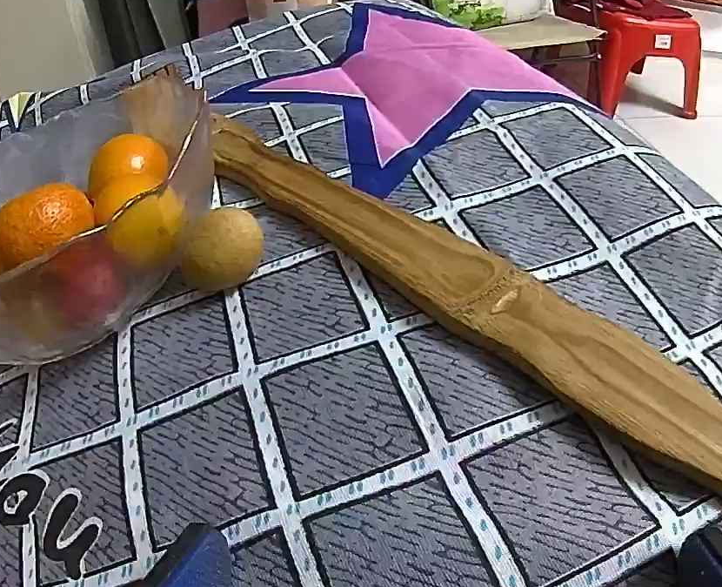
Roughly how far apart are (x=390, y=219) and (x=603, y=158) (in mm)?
88

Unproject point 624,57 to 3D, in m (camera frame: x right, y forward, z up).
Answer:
(0.663, 1.213, 0.658)

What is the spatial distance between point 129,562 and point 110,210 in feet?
0.323

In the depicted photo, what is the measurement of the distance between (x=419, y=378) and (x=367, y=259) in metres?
0.044

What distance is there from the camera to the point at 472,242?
6.51 inches

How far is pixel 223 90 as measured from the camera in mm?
288

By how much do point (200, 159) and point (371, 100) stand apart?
0.118 m

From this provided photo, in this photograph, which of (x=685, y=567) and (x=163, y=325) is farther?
(x=163, y=325)

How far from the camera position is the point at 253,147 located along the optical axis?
219 mm

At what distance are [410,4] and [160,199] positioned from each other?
0.288 meters

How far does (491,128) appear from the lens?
0.685 feet

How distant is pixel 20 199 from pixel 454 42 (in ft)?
0.774

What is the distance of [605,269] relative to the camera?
15.0 cm

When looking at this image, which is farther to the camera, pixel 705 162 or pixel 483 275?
pixel 705 162

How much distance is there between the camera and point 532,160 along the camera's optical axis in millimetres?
191

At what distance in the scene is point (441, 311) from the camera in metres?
0.142

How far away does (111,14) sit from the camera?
963mm

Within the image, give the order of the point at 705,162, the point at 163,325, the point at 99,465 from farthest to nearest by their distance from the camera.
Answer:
the point at 705,162
the point at 163,325
the point at 99,465

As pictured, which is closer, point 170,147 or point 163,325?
point 163,325

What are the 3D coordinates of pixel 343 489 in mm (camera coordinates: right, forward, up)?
(-5, 115, -43)

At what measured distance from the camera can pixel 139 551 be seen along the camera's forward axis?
10.9 centimetres

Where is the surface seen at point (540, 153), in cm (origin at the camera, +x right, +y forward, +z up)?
(6.7, 19.3, 5.5)

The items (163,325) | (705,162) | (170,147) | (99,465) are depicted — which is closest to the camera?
(99,465)
